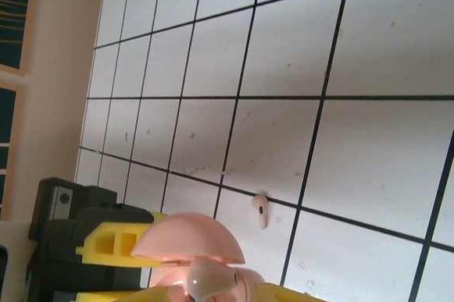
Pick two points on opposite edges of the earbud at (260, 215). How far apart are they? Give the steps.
Real size ≈ 3.2 cm
Endpoints: (260, 195), (260, 227)
Size in pixels = 227 - 195 = 32 px
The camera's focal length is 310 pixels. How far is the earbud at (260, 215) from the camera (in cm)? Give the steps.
Distance from the camera = focal length · real size / size in pixels = 310 · 3.2 / 32 = 31.0 cm
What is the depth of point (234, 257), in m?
0.109
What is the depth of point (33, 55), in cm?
60.9
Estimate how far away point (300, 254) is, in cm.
27.8
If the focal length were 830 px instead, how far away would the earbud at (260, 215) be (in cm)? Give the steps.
Distance from the camera = focal length · real size / size in pixels = 830 · 3.2 / 32 = 83.0 cm
